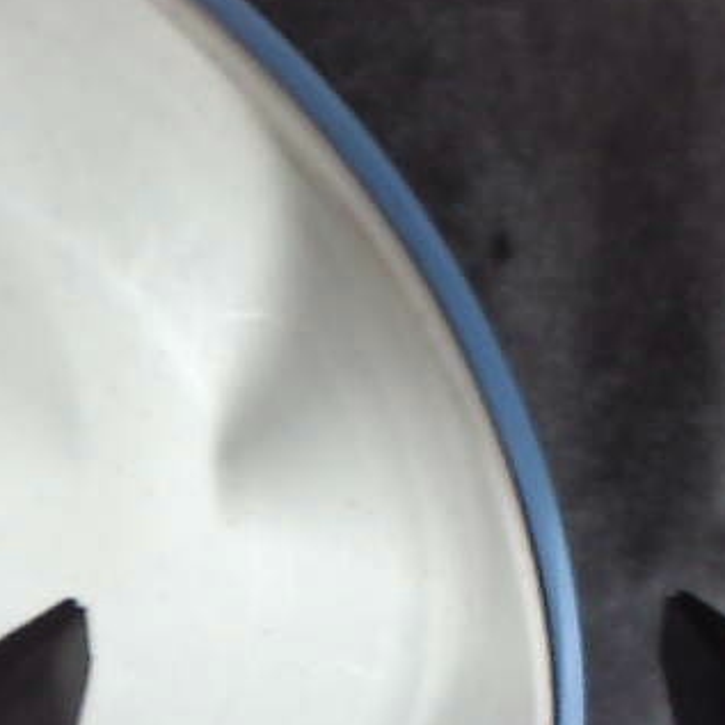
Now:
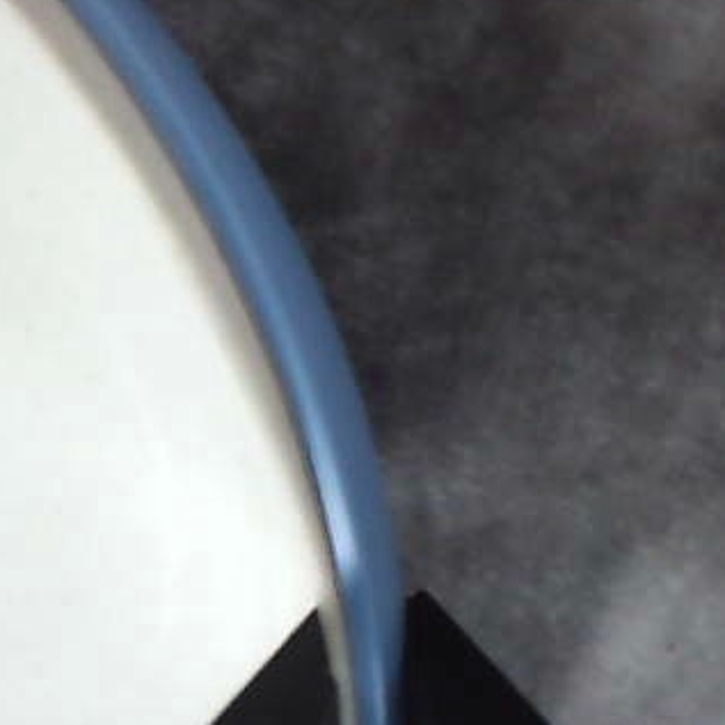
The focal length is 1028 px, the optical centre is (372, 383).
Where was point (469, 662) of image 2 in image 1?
on the gripper
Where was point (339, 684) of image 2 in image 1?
on the gripper
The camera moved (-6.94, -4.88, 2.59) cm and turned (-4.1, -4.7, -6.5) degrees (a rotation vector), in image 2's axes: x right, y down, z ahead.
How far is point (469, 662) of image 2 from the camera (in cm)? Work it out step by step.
In image 1: it moves with the camera, so can't triangulate
Depth by eye ≈ 10.2 cm
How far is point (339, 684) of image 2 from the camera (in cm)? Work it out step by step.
In image 1: it moves with the camera, so can't triangulate
Depth by eye ≈ 10.0 cm
